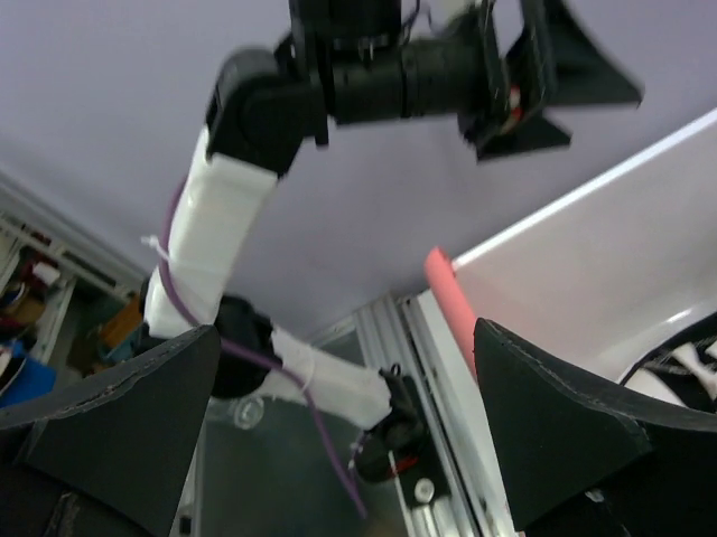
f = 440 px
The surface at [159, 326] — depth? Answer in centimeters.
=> 37.7
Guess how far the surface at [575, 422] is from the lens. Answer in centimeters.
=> 7.7
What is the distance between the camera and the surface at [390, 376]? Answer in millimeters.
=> 625
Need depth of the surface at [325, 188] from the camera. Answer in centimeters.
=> 68.5
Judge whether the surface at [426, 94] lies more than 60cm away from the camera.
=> No.
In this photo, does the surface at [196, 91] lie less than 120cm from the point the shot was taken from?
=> Yes.
